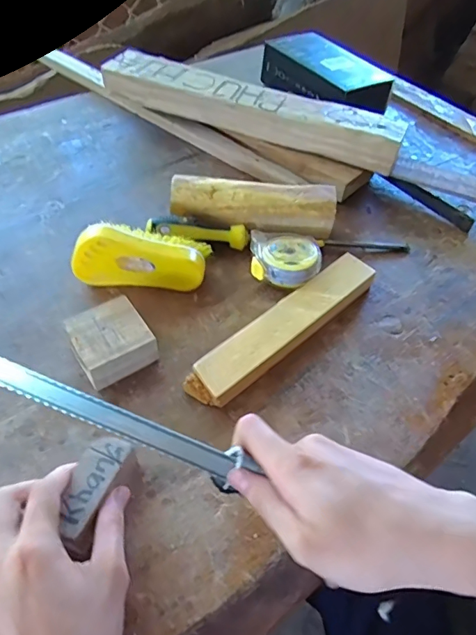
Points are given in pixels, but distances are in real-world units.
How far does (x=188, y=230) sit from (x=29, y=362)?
199 millimetres

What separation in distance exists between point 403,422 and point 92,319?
0.278 metres

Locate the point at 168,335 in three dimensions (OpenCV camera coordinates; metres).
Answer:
(-0.065, 0.016, 0.437)

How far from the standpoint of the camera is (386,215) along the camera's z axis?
574 millimetres

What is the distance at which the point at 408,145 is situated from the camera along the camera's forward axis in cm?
68.6

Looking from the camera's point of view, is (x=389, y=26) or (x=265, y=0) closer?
(x=265, y=0)

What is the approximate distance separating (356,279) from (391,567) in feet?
0.922

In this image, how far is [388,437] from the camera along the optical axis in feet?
1.267

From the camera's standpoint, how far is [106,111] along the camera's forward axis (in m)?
0.671

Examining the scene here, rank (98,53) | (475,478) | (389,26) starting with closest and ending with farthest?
(98,53), (475,478), (389,26)

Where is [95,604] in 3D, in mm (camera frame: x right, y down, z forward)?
(-78, 158, 260)

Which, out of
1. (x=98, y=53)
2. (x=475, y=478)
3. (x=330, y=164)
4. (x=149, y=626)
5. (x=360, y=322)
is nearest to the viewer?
(x=149, y=626)

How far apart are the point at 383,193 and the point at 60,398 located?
0.472 m

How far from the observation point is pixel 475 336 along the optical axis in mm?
459

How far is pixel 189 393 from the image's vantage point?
396 mm

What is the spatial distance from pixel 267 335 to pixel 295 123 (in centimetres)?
29.6

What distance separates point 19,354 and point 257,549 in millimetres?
256

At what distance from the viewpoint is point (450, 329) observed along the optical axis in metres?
0.465

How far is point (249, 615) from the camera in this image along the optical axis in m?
0.316

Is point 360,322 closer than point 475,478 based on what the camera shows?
Yes

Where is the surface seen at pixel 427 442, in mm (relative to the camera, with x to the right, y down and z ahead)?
(157, 104, 391)

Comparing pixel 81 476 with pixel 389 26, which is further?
pixel 389 26

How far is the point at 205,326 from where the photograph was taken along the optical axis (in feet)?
1.470
